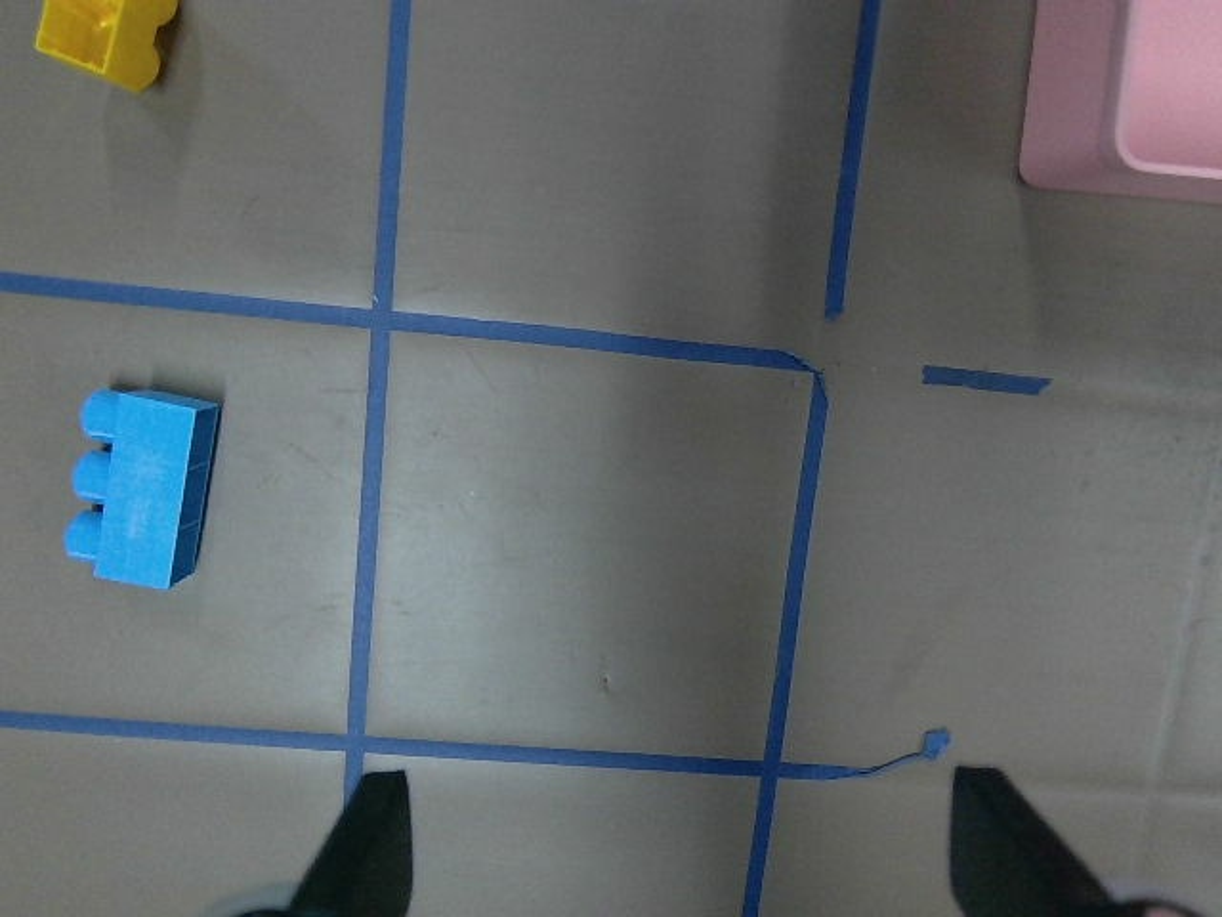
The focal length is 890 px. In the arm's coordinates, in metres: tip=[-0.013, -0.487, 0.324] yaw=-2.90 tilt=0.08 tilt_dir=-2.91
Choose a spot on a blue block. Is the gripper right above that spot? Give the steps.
Blue block: at (146, 482)
Where the gripper would land: (597, 498)
Offset right in the picture ≈ -0.227 m
Offset up in the picture ≈ 0.022 m
Picture right, in the arm's axes = (cos(yaw), sin(yaw)) = (cos(-2.90), sin(-2.90)) = (-0.971, -0.239)
Picture up, in the arm's axes = (-sin(yaw), cos(yaw)) = (0.239, -0.971)
Move = offset right × picture right + offset up × picture up = -0.227 × (-0.971, -0.239) + 0.022 × (0.239, -0.971) = (0.226, 0.033) m
Target = tip + move = (-0.013, -0.487) + (0.226, 0.033) = (0.213, -0.454) m
Distance to move = √(0.226² + 0.033²) = 0.228 m
Lined up (within 0.02 m)? 0.228 ≥ 0.02, so no
